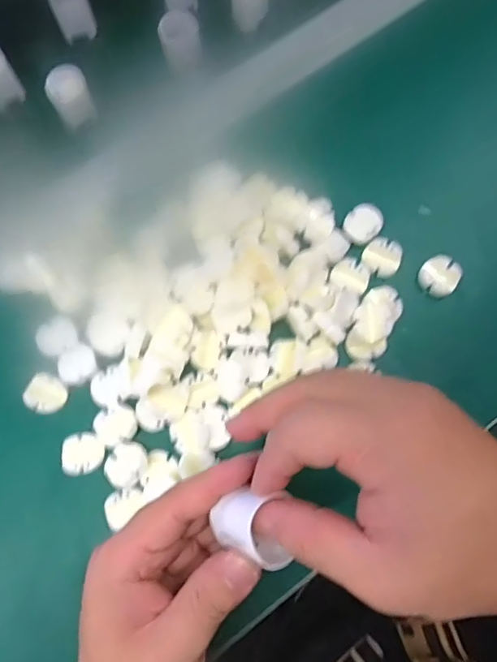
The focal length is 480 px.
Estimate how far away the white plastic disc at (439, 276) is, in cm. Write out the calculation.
Endpoints: (452, 259), (427, 293)
Actual size ≈ 3.1 cm
Apparent size = √((452 - 427)² + (293 - 259)²) = 42 px
Depth = focal length · actual size / apparent size = 480 · 3.1 / 42 = 35.4 cm
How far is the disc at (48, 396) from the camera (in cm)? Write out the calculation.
Endpoints: (28, 384), (64, 405)
Actual size ≈ 2.9 cm
Apparent size = √((64 - 28)² + (405 - 384)²) = 42 px
Depth = focal length · actual size / apparent size = 480 · 2.9 / 42 = 33.1 cm
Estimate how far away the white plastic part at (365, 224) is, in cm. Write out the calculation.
Endpoints: (347, 236), (380, 210)
Actual size ≈ 3.1 cm
Apparent size = √((380 - 347)² + (236 - 210)²) = 42 px
Depth = focal length · actual size / apparent size = 480 · 3.1 / 42 = 35.4 cm
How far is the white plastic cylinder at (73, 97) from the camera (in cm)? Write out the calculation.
Endpoints: (54, 67), (87, 122)
Actual size ≈ 5.0 cm
Apparent size = √((87 - 54)² + (122 - 67)²) = 64 px
Depth = focal length · actual size / apparent size = 480 · 5.0 / 64 = 37.5 cm
